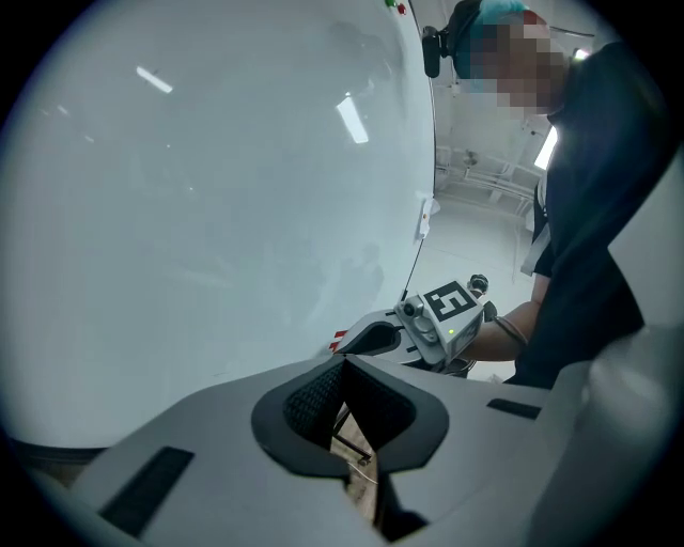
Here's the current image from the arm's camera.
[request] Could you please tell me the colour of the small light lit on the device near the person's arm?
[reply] The small light is green.
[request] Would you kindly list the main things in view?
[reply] There is a large glossy white board, a person in dark clothing, gripper jaws in the foreground and a second device with a black and white square marker.
[request] Looking at this photo, what's the depth of the spot at (420, 172) in cm?
[reply] Around 42.6 centimeters.
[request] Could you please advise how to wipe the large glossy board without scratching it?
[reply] Gently, with a soft cloth.
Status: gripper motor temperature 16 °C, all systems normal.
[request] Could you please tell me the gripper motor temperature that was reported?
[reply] The reported gripper motor temperature is 16 °C.
[request] How far is the whiteboard @ (215, 193) from where the picture was taken in cm?
[reply] Around 6.8 centimeters.
